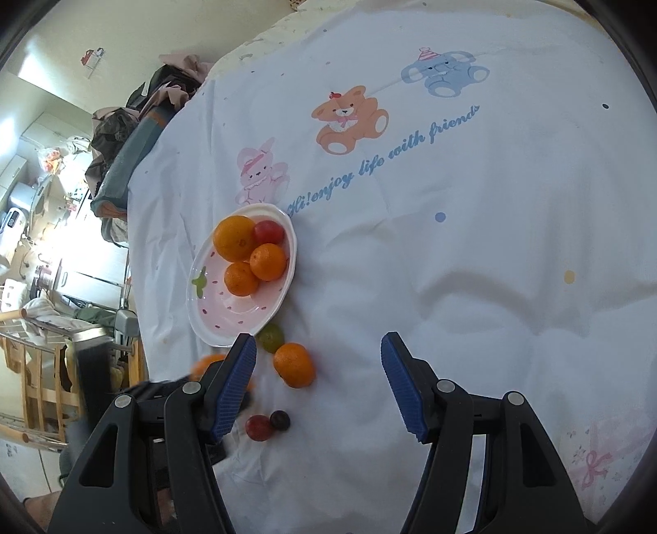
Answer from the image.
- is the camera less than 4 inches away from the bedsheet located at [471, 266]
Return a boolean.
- false
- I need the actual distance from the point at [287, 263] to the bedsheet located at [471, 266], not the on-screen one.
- Estimated: 7.6 inches.
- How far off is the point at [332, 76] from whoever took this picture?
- It's 13.6 inches away.
